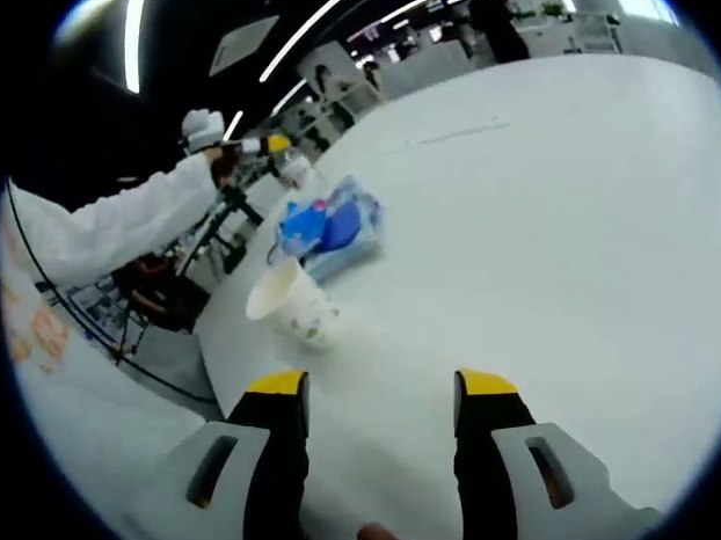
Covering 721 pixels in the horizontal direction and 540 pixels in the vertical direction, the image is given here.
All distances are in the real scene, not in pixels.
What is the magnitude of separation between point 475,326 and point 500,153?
23.5 cm

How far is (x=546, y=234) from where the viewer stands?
0.159m

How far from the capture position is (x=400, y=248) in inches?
10.41

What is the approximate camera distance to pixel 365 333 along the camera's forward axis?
221mm

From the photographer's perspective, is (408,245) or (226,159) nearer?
(408,245)

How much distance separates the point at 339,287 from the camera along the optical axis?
288mm

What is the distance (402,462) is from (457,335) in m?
0.101

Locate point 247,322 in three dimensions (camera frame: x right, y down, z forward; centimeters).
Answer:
(-19.8, 9.2, 39.1)

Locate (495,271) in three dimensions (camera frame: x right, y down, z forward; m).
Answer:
(0.107, 0.002, 0.175)

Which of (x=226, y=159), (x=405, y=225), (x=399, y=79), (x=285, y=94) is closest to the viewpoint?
(x=405, y=225)

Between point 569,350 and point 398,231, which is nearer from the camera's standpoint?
point 569,350

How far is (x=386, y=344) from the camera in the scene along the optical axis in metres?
0.199

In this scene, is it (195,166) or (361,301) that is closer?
(361,301)

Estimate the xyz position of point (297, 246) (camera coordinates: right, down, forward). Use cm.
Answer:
(-8.8, -3.3, 33.4)

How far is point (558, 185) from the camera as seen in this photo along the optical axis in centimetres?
17.3

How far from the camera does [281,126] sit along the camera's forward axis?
4.188 m

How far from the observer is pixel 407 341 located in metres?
0.189

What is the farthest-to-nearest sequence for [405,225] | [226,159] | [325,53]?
[325,53] → [226,159] → [405,225]

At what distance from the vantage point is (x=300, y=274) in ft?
0.651

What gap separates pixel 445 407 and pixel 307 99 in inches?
202.86

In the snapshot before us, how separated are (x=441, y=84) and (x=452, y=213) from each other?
2.718 ft

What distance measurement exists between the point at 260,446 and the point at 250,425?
0.52 inches

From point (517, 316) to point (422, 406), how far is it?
3.54 inches
